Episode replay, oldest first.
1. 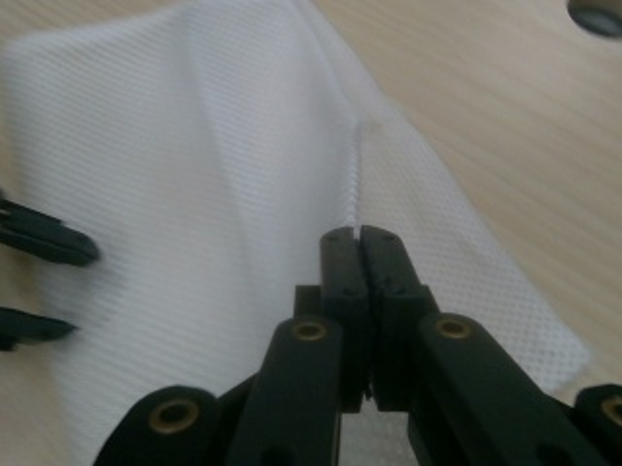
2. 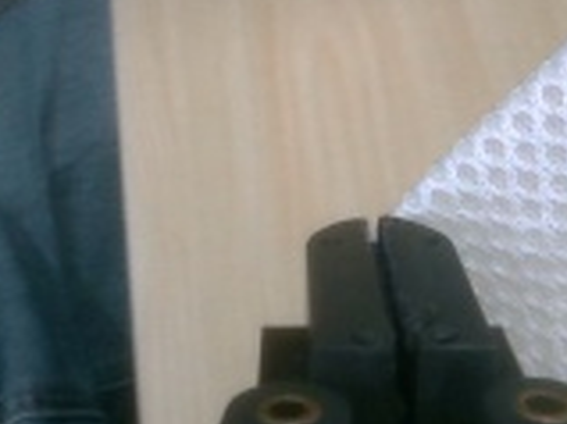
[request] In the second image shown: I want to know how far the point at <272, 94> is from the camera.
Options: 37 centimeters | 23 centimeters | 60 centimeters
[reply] 23 centimeters
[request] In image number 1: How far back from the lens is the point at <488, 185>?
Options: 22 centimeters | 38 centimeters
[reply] 22 centimeters
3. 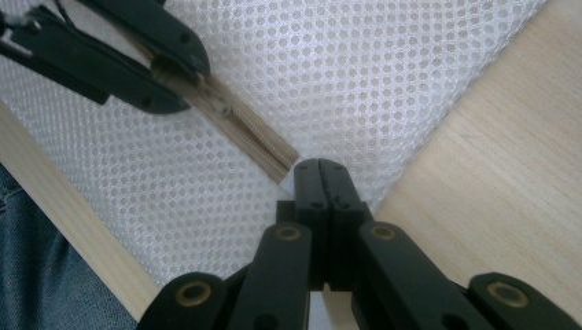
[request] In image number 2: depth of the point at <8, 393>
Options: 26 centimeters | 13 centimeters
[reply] 26 centimeters
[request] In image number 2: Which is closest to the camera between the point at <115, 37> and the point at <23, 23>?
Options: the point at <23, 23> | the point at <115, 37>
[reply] the point at <115, 37>
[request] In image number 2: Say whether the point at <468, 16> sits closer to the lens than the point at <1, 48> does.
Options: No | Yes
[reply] Yes
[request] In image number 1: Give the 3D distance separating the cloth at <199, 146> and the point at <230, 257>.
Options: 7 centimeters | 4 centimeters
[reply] 7 centimeters
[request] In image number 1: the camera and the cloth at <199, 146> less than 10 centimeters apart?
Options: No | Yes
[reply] No
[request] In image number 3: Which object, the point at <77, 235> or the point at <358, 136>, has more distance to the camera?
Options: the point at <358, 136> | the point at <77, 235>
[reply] the point at <77, 235>
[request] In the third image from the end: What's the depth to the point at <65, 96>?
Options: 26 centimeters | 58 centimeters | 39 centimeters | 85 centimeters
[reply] 26 centimeters
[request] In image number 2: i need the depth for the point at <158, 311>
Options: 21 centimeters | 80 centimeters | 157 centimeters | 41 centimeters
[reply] 21 centimeters
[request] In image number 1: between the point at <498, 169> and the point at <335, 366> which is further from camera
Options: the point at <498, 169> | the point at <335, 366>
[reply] the point at <498, 169>
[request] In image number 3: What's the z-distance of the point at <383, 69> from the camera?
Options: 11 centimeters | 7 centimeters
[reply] 11 centimeters
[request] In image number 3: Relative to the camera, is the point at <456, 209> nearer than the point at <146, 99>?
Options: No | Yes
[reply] No
